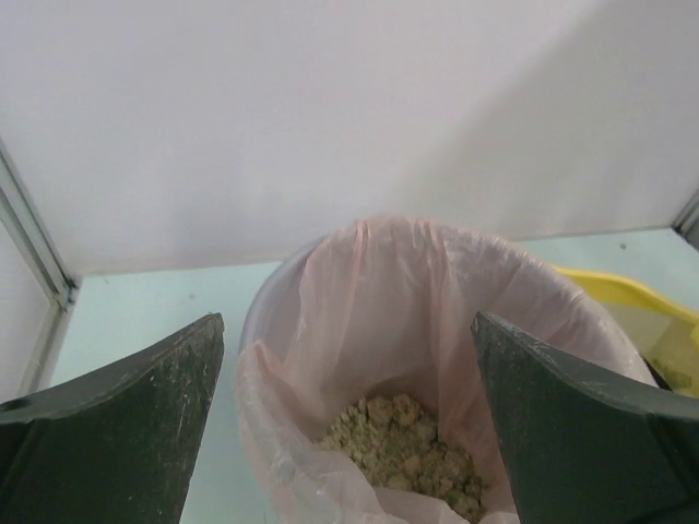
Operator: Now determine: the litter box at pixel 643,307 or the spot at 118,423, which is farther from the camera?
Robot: The litter box at pixel 643,307.
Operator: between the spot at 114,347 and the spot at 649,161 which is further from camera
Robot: The spot at 649,161.
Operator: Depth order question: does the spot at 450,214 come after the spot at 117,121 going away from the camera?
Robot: Yes.
